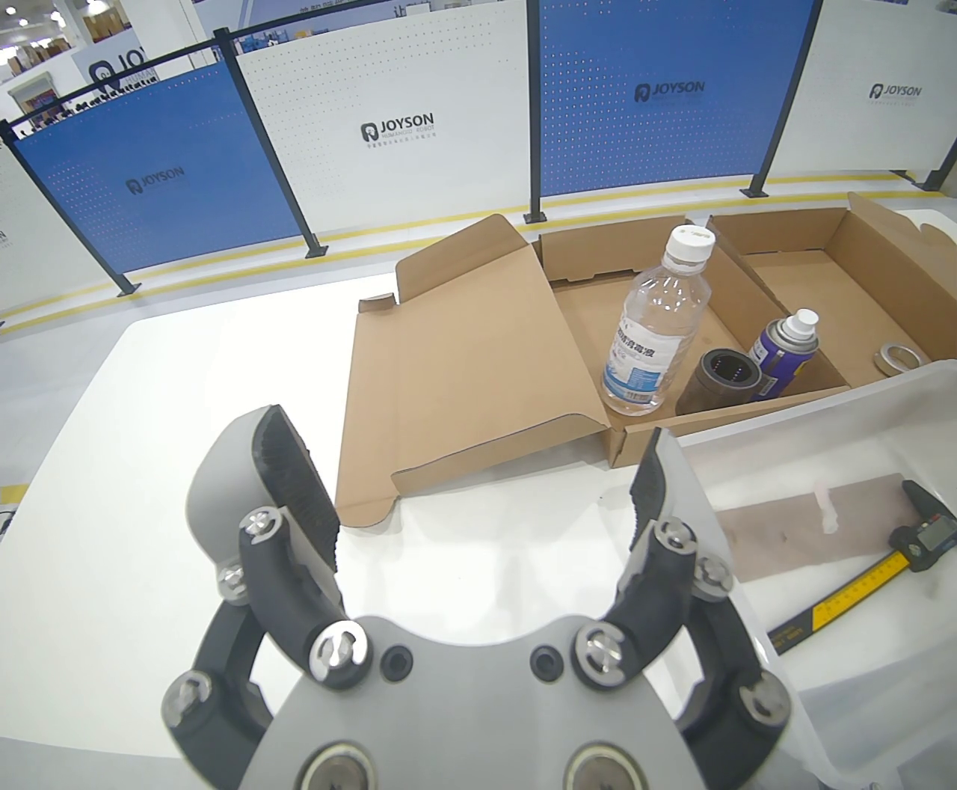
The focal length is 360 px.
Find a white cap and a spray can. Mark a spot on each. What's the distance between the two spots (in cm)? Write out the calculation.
White cap: at (689, 245), depth ≈ 24.1 cm
Spray can: at (786, 344), depth ≈ 28.8 cm
Difference in the image plane ≈ 12.8 cm
Depth difference = 28.8 - 24.1 = 4.7 cm
Straight-line distance = √(difference in the image plane² + depth difference²) = √(12.8² + 4.7²) = 13.6 cm
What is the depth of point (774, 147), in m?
1.989
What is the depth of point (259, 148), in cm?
191.6
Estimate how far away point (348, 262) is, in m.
2.275
